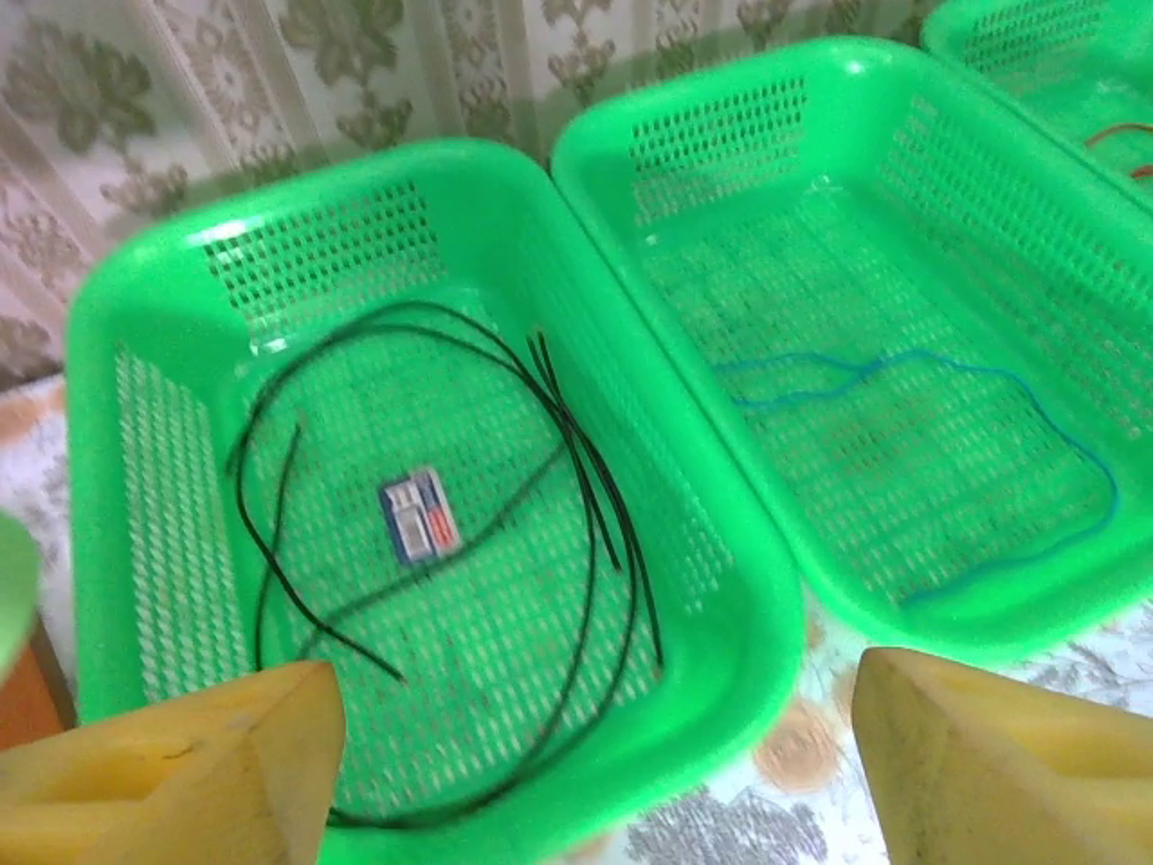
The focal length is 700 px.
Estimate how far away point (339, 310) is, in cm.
46.5
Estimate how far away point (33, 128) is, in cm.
36.9
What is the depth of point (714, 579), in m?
0.308
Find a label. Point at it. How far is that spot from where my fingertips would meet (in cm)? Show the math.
Where the fingertips would meet: pixel (596, 690), depth ≈ 9.4 cm
Label: pixel (415, 503), depth ≈ 39.4 cm
Forward = object depth - fingertip depth = 39.4 - 9.4 = 30.0 cm
Right of the fingertips ≈ -9.6 cm
Down from the fingertips ≈ 0.5 cm
Total distance = sqrt(forward^2 + right^2 + down^2) = sqrt(30.0^2 + (-9.6)^2 + 0.5^2) = 31.5 cm
